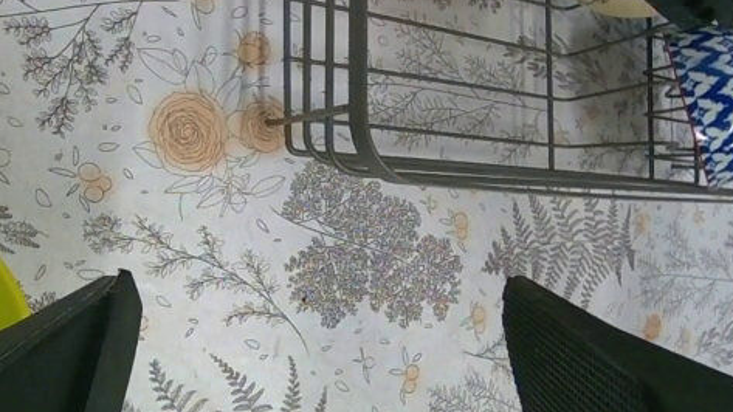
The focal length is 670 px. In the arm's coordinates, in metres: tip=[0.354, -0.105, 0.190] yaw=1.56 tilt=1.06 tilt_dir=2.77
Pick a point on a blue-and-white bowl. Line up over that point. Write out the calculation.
Blue-and-white bowl: at (712, 59)
Where the gripper would land: (110, 267)
Offset right in the picture ≈ 0.324 m
Offset up in the picture ≈ 0.125 m
Picture right, in the arm's axes = (cos(yaw), sin(yaw)) = (cos(1.56), sin(1.56)) = (0.011, 1.000)
Picture up, in the arm's axes = (-sin(yaw), cos(yaw)) = (-1.000, 0.011)
Move = offset right · picture right + offset up · picture up = 0.324 · (0.011, 1.000) + 0.125 · (-1.000, 0.011) = (-0.121, 0.325) m
New position = tip + move = (0.354, -0.105) + (-0.121, 0.325) = (0.233, 0.220) m
Length of the move = √((-0.121)² + 0.325²) = 0.347 m
Already lined up (within 0.02 m)? 0.347 ≥ 0.02, so no
